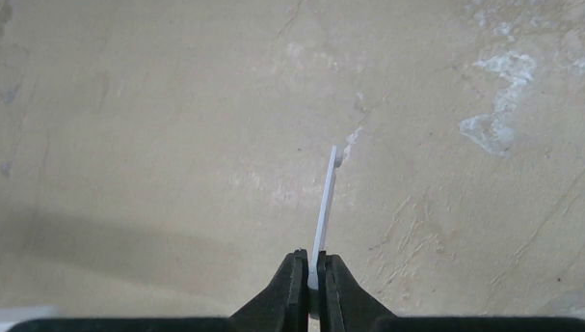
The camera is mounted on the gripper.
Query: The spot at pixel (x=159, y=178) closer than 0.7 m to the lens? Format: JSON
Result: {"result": true}
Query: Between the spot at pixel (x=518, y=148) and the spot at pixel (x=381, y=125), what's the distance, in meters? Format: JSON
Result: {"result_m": 0.080}
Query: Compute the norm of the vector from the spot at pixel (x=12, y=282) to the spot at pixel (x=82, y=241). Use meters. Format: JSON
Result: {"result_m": 0.094}
